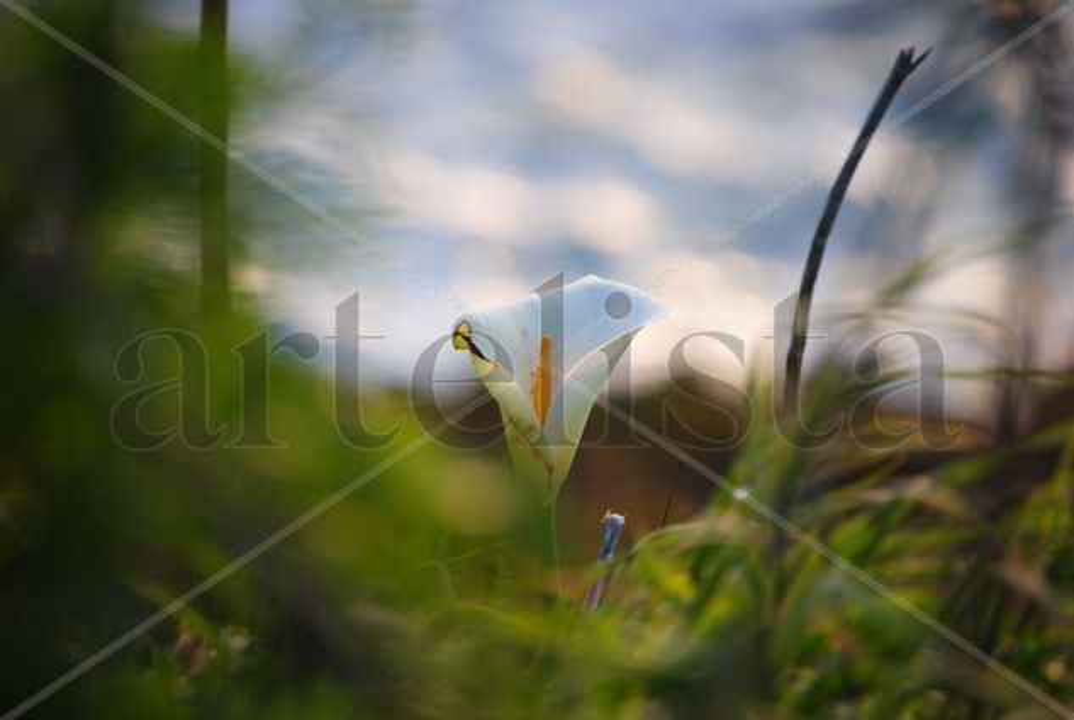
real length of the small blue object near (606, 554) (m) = 0.06
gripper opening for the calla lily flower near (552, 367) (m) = 0.11
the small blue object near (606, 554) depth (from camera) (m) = 0.86
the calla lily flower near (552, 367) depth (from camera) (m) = 1.04
